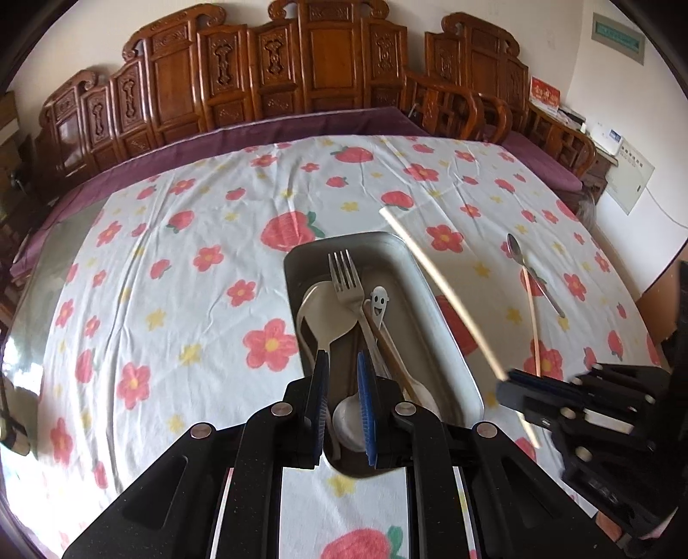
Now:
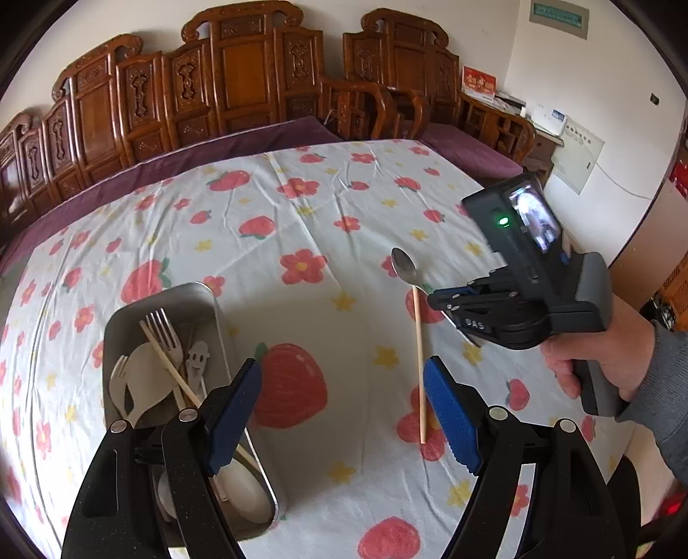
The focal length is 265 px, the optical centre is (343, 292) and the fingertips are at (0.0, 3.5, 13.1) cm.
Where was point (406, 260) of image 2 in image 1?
[517, 247]
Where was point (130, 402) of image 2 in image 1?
[309, 335]
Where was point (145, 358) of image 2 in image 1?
[320, 296]
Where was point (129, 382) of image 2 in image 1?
[307, 315]
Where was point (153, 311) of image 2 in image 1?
[336, 251]
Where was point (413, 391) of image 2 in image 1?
[531, 342]
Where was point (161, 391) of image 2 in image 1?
[341, 326]
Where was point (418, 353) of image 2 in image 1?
[532, 316]
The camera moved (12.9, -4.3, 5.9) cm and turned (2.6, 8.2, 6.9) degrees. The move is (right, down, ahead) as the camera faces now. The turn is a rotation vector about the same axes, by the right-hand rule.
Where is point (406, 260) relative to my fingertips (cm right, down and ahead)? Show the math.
Same point in image 1: (517, 247)
Lens distortion: too large to triangulate
Depth by eye ≈ 30.7 cm
Right of the camera ≈ 7.5 cm
Down from the camera ≈ -3.8 cm
From the fingertips = (right, down, depth) − fingertips = (7.5, -3.8, 30.7) − (0.0, 3.5, 13.1) = (7.5, -7.3, 17.6) cm
If I closed now, would that point be between the fingertips? no
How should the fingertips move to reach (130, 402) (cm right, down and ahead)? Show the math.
Same point in image 1: (309, 335)
Lens distortion: too large to triangulate
Depth by eye ≈ 16.0 cm
Right of the camera ≈ -18.7 cm
Down from the camera ≈ 9.6 cm
From the fingertips = (right, down, depth) − fingertips = (-18.7, 9.6, 16.0) − (0.0, 3.5, 13.1) = (-18.7, 6.1, 2.9) cm
If I closed now, would that point be between the fingertips? no
